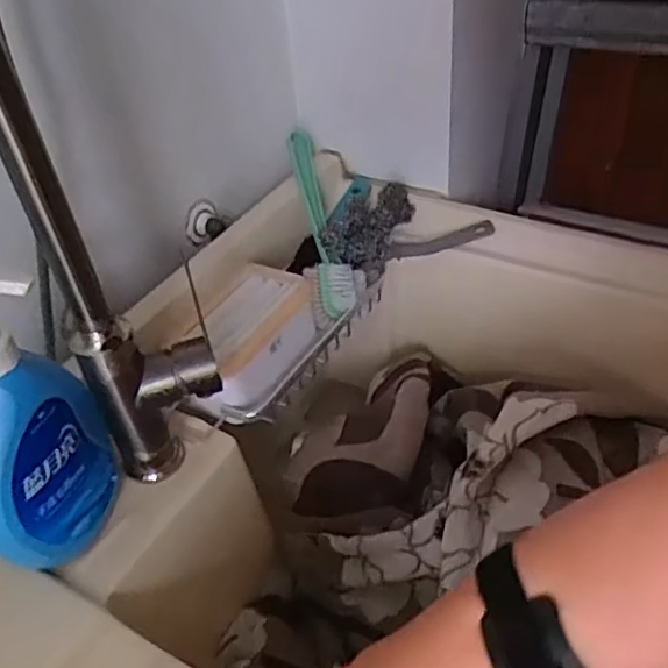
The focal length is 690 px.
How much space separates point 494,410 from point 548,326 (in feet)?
0.356

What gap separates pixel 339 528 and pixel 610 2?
0.513 meters

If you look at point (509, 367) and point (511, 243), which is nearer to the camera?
point (511, 243)

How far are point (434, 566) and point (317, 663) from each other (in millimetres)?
121

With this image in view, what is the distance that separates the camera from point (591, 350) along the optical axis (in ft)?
2.041

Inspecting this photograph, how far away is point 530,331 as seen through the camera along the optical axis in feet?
2.298

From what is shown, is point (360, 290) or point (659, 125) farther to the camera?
point (659, 125)

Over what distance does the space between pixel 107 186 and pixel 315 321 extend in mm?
211

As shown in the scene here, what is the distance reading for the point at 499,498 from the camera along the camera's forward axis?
56.5cm

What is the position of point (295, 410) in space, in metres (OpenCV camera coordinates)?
(-0.043, 0.084, 0.768)

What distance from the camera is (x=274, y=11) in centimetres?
88.5

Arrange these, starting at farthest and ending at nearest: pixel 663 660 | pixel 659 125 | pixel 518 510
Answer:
pixel 659 125, pixel 518 510, pixel 663 660

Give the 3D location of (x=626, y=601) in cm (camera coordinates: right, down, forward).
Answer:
(11.7, 10.6, 27.6)

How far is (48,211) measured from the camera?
382mm

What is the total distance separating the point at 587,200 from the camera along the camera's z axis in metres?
1.040

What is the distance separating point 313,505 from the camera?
1.940 feet

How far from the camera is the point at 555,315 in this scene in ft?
2.194

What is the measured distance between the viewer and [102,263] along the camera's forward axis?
1.916 feet

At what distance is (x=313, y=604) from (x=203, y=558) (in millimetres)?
106

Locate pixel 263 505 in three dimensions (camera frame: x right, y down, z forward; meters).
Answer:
(-0.060, 0.147, 0.596)

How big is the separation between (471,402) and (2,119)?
0.452 metres

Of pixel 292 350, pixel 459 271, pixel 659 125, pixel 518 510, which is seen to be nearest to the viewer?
pixel 518 510

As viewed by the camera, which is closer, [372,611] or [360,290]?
[372,611]
